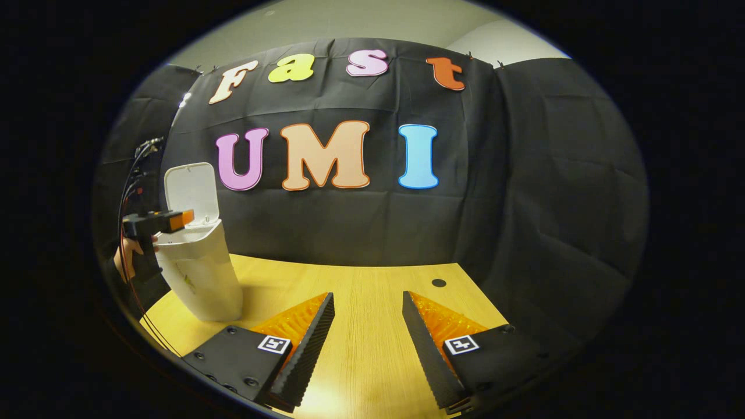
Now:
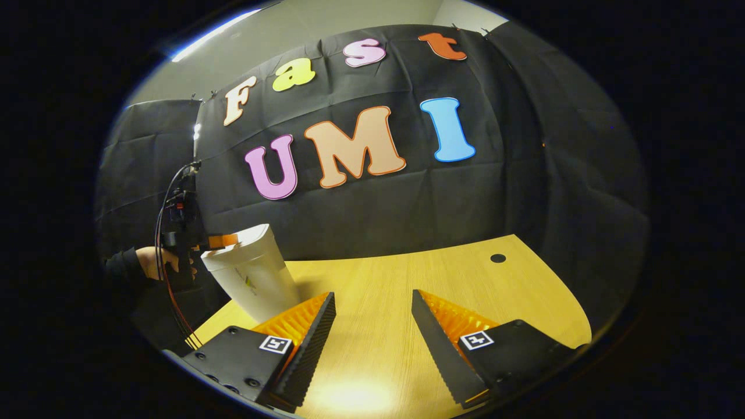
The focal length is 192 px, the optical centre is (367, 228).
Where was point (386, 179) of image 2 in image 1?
[347, 193]
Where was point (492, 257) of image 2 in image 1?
[434, 281]
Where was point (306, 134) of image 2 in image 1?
[282, 132]
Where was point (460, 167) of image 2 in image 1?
[420, 195]
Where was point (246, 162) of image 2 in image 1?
[216, 146]
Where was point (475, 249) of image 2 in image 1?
[419, 272]
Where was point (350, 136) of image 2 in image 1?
[324, 144]
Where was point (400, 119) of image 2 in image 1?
[376, 138]
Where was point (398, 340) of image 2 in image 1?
[338, 349]
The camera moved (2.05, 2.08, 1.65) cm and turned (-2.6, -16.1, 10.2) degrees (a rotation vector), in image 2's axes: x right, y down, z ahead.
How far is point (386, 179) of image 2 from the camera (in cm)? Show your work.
In image 1: (347, 193)
Lens distortion: too large to triangulate
Depth ~ 68.3 cm
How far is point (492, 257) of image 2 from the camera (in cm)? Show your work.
In image 1: (434, 281)
Lens distortion: too large to triangulate
Depth ~ 54.0 cm
